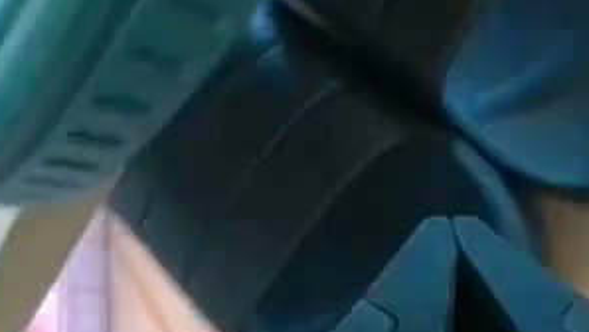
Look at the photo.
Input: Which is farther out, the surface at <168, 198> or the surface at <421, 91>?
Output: The surface at <168, 198>
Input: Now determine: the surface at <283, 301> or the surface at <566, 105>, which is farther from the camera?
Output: The surface at <283, 301>
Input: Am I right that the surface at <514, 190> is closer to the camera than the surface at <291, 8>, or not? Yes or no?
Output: Yes
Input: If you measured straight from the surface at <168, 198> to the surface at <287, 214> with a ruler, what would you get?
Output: 4.4 centimetres
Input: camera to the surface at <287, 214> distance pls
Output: 18.9 centimetres
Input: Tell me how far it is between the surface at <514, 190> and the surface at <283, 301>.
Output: 7.7 centimetres
